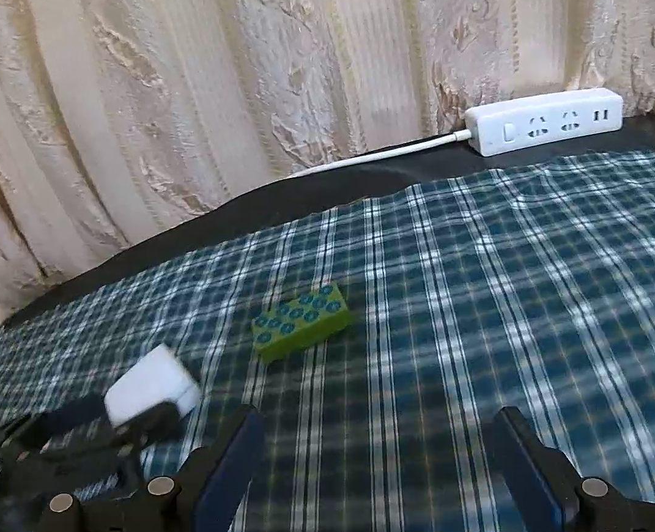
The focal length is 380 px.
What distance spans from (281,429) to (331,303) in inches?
3.11

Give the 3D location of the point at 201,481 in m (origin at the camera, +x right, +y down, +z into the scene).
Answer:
(-0.031, 0.048, 0.073)

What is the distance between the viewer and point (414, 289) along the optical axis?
0.746 ft

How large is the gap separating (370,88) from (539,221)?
206mm

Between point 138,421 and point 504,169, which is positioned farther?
point 504,169

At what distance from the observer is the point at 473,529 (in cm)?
11.2

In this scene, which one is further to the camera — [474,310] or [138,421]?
[474,310]

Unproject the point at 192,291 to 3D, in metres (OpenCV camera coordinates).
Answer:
(-0.121, 0.020, 0.320)

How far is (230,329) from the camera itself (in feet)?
0.859

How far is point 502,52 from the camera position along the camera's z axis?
0.300 meters

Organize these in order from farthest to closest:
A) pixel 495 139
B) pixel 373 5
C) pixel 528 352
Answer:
pixel 495 139 → pixel 373 5 → pixel 528 352

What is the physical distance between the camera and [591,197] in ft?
0.772

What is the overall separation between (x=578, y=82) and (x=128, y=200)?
0.530 metres

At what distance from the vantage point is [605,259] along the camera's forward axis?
18.7 centimetres

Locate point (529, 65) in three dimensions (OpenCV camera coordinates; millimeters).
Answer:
(194, -212, 303)

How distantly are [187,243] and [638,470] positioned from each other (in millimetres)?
428

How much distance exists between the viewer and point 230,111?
0.351m

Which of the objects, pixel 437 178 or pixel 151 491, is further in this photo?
pixel 437 178

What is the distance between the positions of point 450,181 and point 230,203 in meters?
0.244

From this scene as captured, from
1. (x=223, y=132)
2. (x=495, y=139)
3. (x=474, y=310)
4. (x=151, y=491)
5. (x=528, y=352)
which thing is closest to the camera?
(x=151, y=491)

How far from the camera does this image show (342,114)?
357 mm

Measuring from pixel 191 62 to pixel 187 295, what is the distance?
0.728 ft

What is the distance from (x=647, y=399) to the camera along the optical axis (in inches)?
4.60
